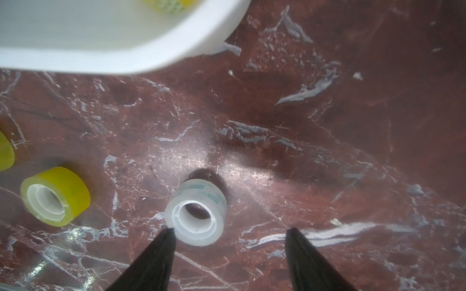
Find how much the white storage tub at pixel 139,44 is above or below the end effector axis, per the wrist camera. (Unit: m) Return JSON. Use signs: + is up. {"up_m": 0.090}
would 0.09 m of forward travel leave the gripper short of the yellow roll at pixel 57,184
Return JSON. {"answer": false}
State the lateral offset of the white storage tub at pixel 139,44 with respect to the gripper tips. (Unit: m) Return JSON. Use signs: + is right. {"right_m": -0.024}
